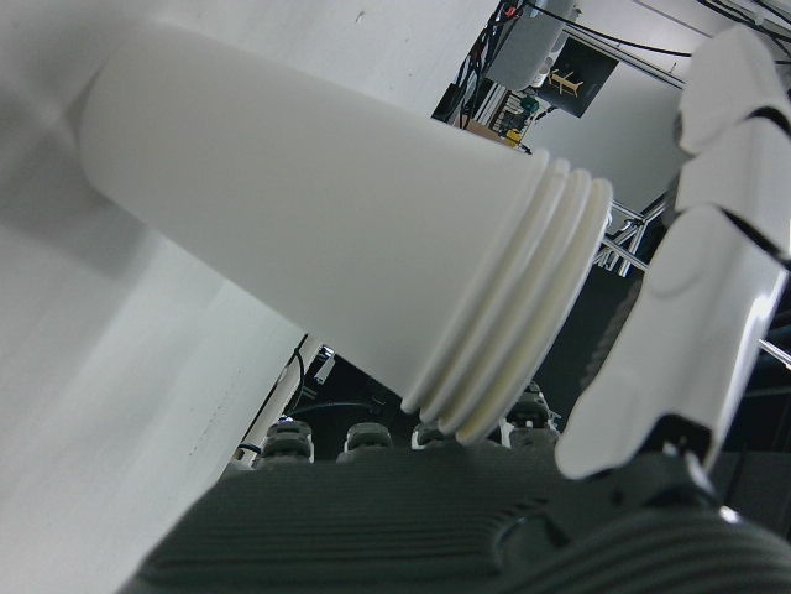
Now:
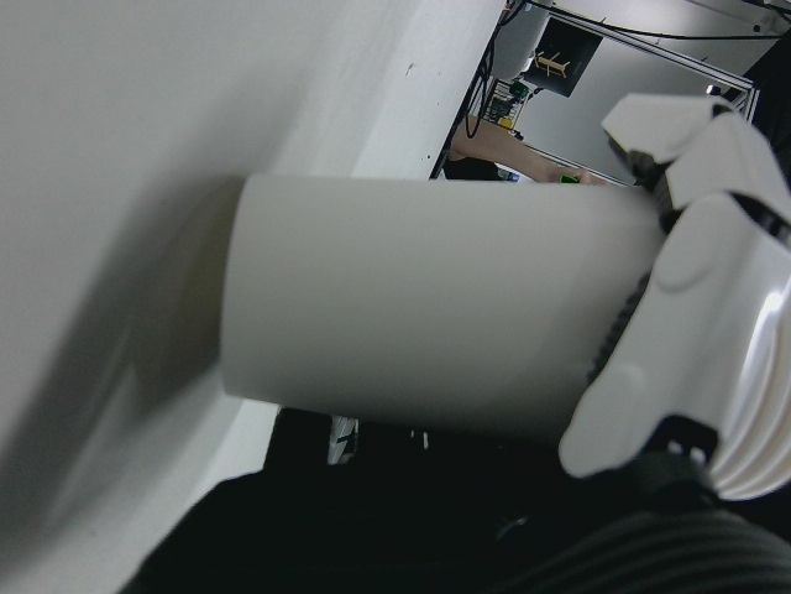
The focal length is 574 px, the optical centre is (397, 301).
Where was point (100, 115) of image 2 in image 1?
out of view
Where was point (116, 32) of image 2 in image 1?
out of view
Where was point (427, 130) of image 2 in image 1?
[395, 99]
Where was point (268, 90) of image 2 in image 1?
out of view
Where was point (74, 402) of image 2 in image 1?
out of view
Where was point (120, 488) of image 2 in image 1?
out of view
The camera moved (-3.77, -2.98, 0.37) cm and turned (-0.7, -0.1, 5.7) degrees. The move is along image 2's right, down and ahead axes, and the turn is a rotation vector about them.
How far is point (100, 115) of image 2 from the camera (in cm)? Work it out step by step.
Match in image 1: out of view, so can't triangulate
Estimated depth ≈ 8.4 cm
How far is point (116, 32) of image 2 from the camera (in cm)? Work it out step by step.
Match in image 1: out of view, so can't triangulate
Estimated depth ≈ 8.1 cm
